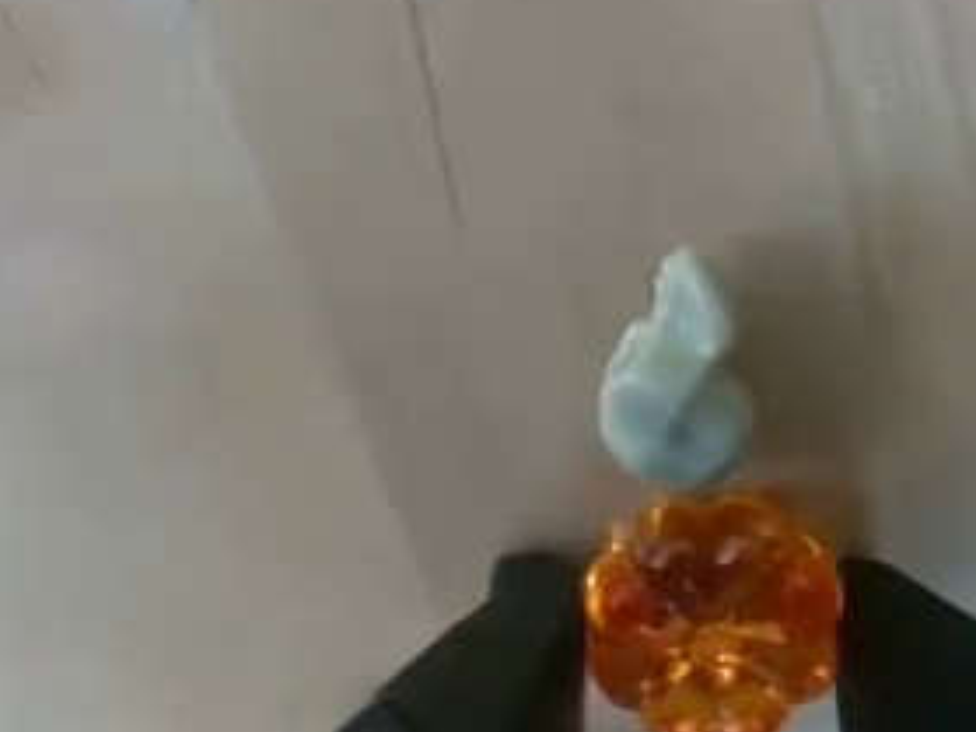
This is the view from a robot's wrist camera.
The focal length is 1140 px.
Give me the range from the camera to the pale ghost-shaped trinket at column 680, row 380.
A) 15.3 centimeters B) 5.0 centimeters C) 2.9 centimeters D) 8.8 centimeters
D
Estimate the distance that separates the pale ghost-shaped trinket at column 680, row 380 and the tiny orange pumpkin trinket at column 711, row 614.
1.8 centimeters
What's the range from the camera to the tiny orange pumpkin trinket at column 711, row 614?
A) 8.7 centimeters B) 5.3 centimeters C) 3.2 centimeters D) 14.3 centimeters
A
